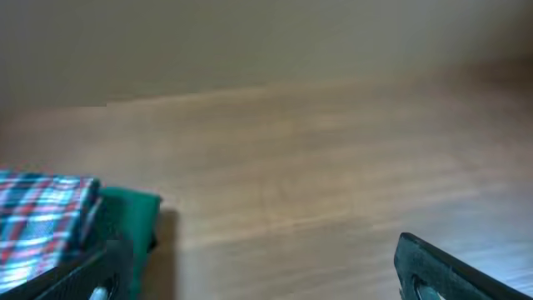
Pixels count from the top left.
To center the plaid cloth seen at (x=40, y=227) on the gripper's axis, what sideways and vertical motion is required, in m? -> left: 0.207 m / down: 0.099 m
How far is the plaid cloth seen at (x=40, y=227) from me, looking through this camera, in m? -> 0.245 m
